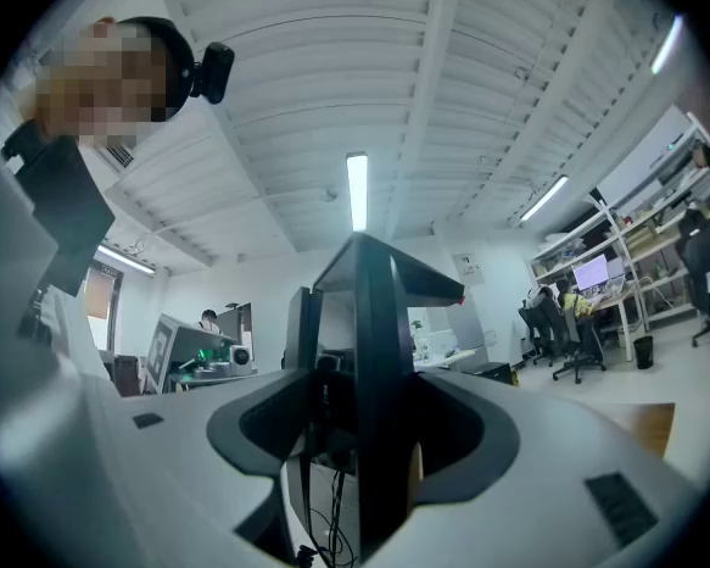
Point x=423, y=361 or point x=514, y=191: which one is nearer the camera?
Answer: point x=423, y=361
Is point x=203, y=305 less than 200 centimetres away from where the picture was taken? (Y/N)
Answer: N
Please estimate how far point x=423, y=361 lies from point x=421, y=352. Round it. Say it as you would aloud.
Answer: nine centimetres
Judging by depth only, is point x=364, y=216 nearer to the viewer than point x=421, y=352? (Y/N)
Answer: N
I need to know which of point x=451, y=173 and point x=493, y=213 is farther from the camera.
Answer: point x=493, y=213
